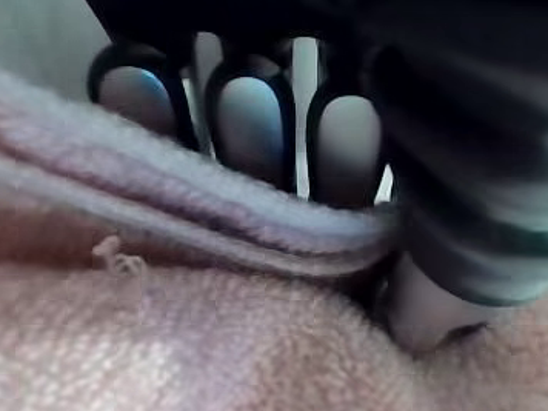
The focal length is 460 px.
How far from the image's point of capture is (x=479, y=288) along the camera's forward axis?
72mm

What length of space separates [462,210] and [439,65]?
2.1cm

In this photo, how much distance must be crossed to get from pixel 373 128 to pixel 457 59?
0.045 meters

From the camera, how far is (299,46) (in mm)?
104

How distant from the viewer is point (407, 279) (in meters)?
0.075

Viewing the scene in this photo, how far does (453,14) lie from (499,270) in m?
0.038

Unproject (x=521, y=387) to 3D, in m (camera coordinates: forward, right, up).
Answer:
(0.071, 0.040, -0.030)

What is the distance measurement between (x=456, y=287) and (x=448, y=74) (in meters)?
0.034

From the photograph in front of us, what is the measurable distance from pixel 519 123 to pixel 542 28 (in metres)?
0.011

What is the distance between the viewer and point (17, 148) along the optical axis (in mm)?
101

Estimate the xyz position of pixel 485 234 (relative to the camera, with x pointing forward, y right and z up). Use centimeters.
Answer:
(6.6, 3.1, -0.4)

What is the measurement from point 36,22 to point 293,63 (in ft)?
0.425

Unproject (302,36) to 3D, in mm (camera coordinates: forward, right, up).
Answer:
(97, 6, 35)

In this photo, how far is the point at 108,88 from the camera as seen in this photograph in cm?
11.5

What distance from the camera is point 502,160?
0.191ft

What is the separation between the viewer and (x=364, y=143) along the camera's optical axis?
0.102 metres

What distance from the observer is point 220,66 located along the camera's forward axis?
0.363ft

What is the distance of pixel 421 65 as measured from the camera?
6.1 cm
